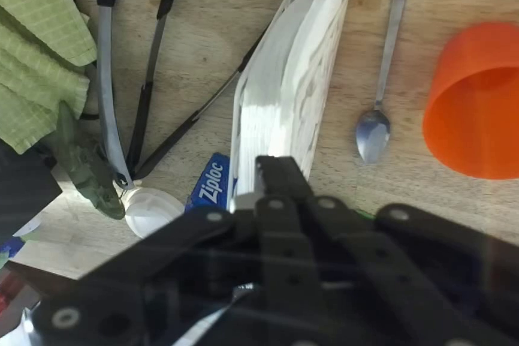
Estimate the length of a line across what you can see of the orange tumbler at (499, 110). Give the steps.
Real size ≈ 10.3 cm
Endpoints: (499, 21), (499, 179)
Size in the image = 179 − 21 = 158 px
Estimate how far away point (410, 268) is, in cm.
9.2
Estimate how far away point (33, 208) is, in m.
0.533
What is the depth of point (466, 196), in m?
0.378
